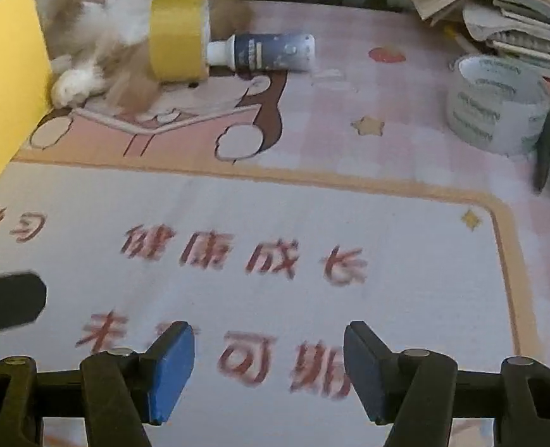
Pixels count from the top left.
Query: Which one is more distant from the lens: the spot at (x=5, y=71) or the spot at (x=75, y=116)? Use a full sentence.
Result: Between the spot at (x=5, y=71) and the spot at (x=75, y=116), the object deeper in the scene is the spot at (x=75, y=116).
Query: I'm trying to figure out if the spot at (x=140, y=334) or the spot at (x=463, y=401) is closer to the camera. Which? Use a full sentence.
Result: Comparing how far the spot at (x=140, y=334) and the spot at (x=463, y=401) are from the camera, the nearer is the spot at (x=463, y=401).
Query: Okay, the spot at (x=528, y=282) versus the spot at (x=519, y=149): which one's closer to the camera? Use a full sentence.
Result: Looking at the spot at (x=528, y=282) and the spot at (x=519, y=149), what sits nearer the lens is the spot at (x=528, y=282).
